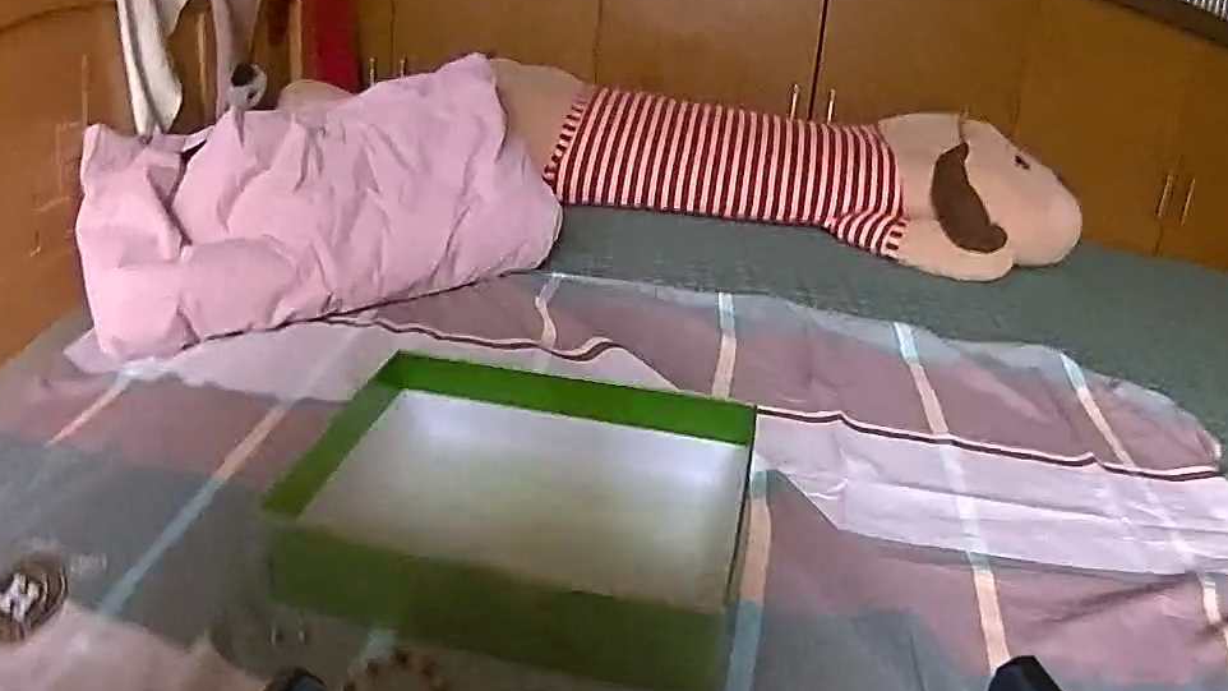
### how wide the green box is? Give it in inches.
11.7

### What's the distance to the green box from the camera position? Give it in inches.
21.0

